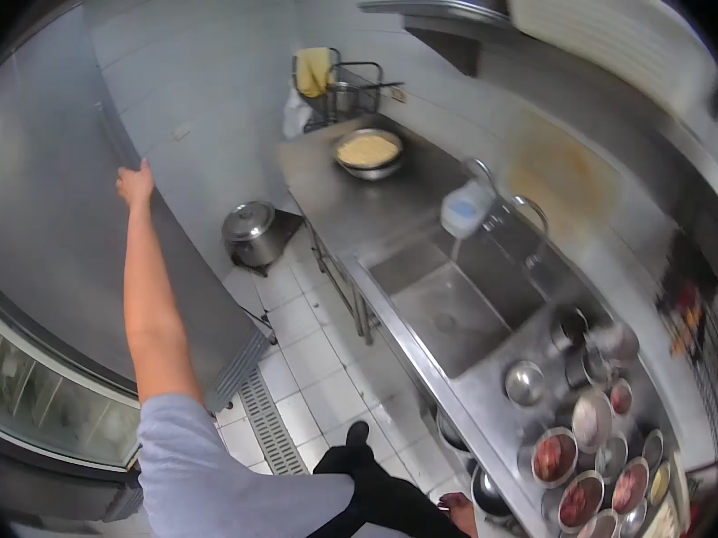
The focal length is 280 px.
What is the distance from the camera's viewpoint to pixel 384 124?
49.54 inches

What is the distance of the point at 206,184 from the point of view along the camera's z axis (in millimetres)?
1619

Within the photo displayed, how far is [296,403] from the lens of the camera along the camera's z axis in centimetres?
134.6

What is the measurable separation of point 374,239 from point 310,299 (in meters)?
0.887

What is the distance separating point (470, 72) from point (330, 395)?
5.175ft

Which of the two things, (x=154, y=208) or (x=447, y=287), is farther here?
(x=447, y=287)

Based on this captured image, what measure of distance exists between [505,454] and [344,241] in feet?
2.929

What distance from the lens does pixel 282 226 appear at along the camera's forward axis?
1.882 metres

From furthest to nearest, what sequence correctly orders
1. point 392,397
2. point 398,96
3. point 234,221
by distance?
1. point 234,221
2. point 392,397
3. point 398,96

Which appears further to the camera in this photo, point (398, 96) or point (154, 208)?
point (398, 96)

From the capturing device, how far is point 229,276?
1.858 m

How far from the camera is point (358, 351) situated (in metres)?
1.548

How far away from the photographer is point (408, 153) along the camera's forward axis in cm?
122.0

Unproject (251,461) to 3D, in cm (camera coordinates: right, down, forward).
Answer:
(-56.1, 99.9, 108.9)

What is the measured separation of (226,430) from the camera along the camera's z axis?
1208 mm

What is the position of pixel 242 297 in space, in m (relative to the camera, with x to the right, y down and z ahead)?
(-0.799, 0.193, 1.770)

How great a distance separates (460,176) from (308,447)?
1.542 meters

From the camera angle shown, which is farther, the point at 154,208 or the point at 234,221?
the point at 234,221

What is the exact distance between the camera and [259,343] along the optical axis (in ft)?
4.257

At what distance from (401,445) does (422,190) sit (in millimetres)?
1263

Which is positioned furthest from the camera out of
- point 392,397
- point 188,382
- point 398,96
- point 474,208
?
point 392,397

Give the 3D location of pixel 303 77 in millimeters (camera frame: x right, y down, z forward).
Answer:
(-278, -1005, 1159)

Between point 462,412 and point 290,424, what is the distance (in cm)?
101.5
